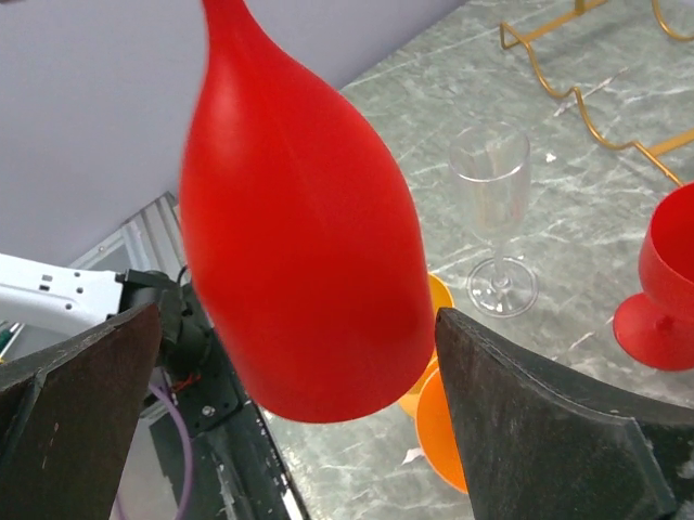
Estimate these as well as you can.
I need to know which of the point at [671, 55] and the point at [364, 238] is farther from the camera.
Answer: the point at [671, 55]
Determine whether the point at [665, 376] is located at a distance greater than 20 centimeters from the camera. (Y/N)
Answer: Y
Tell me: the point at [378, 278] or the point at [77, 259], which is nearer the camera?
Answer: the point at [378, 278]
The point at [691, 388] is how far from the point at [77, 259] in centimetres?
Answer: 80.9 centimeters
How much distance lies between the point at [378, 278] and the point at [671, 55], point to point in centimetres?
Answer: 63.4 centimeters
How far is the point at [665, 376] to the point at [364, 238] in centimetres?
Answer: 40.5 centimeters
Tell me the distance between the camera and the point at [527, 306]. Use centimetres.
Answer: 48.2 centimeters
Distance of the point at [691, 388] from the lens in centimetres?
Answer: 40.7 centimeters
